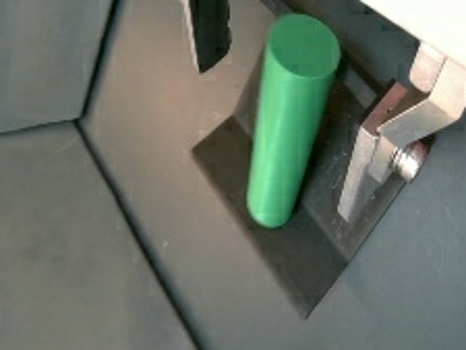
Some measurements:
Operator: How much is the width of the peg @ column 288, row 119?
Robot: roughly 1.2 inches
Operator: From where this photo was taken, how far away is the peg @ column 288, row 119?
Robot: It's roughly 5.9 inches from the lens.
